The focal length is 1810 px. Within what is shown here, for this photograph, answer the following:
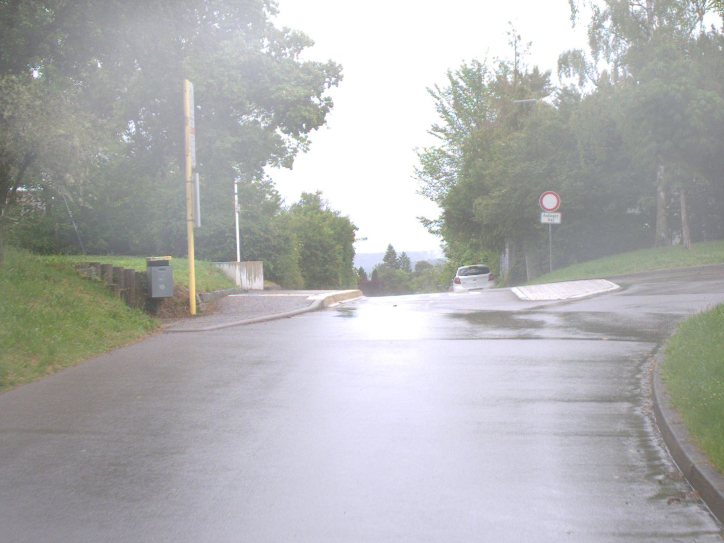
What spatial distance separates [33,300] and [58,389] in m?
5.56

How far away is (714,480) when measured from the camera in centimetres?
1004

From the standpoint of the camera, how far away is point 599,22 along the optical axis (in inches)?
2038

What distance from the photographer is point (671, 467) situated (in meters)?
10.6

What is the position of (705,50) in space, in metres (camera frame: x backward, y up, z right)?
(-52.13, 6.33, 9.90)

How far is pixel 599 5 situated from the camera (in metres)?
52.7

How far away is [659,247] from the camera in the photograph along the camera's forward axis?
47.1 metres

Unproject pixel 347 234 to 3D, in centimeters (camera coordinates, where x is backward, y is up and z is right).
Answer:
(-6729, 135, -54)

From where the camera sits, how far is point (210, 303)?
28.3m

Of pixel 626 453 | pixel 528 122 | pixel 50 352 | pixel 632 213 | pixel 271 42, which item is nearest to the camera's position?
pixel 626 453

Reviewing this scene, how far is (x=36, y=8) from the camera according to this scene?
24764mm

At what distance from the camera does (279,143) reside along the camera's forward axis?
45.0m

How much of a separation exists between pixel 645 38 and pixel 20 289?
33893 millimetres

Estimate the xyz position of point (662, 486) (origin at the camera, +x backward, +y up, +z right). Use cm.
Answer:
(-1001, -118, 166)

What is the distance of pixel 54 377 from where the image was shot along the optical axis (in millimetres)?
15853

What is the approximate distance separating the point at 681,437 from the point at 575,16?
1614 inches

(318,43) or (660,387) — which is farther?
(318,43)

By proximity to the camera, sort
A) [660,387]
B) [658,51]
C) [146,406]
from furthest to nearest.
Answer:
[658,51] > [660,387] > [146,406]

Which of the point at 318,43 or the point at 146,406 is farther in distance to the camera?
the point at 318,43

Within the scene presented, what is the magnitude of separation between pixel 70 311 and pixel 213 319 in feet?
13.4

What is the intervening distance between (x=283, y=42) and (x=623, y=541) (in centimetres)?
3888

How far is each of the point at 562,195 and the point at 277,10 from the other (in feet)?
35.9

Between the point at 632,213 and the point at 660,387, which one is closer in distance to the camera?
the point at 660,387
